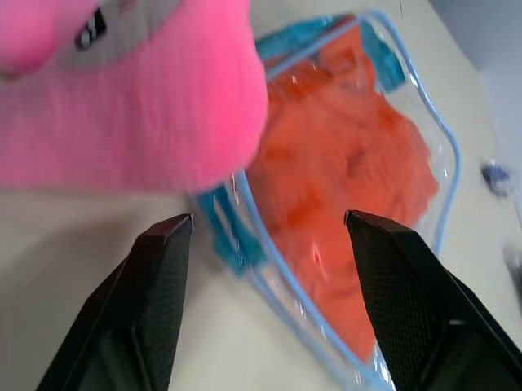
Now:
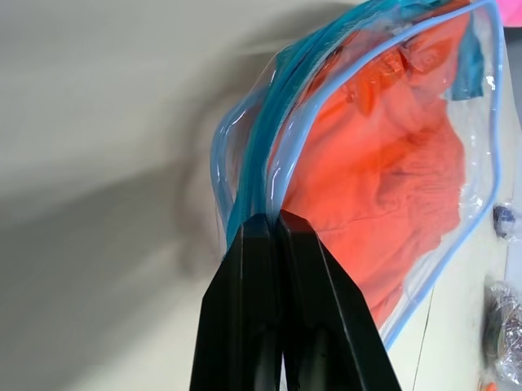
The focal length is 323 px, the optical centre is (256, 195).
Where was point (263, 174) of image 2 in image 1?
moved
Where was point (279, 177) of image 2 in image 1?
moved
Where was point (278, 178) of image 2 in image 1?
moved
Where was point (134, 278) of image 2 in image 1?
out of view
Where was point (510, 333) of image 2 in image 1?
out of view
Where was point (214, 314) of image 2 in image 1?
on the gripper
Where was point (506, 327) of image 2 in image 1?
out of view
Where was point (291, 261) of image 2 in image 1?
on the gripper
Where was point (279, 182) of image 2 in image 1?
moved
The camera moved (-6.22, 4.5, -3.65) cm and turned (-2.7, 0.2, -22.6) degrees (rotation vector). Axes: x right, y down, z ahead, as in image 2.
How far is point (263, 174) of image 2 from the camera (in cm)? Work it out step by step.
In image 1: it moved, so can't triangulate
Estimated depth ≈ 9.6 cm
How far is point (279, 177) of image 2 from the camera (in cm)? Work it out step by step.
In image 1: it moved, so can't triangulate
Estimated depth ≈ 9.5 cm
